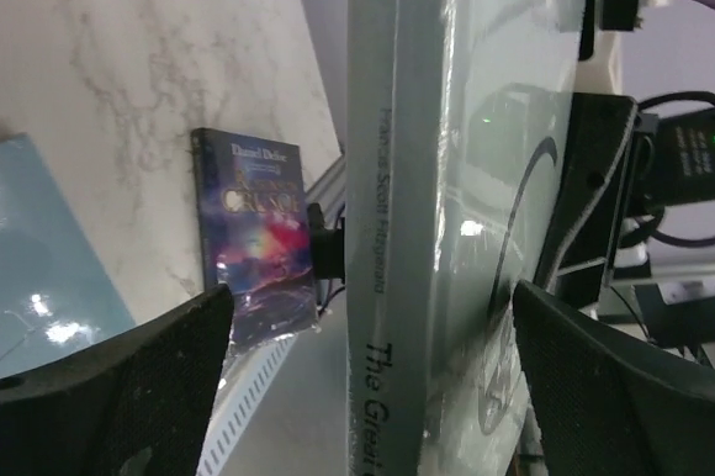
The light-blue book near 48,301 from the dark blue book near 250,189, distance, in centimeters?
Around 22.6 cm, point to point.
Give me the longest visible dimension of the dark blue book near 250,189. (Unit: centimeters)
21.1 cm, roughly.
Please report the distance between the lens and the dark blue book near 250,189. (Unit: centimeters)
I'd say 49.5 cm.
Give me the range from the camera to the light-blue book near 48,301. (Unit: centimeters)
The depth is 30.0 cm.
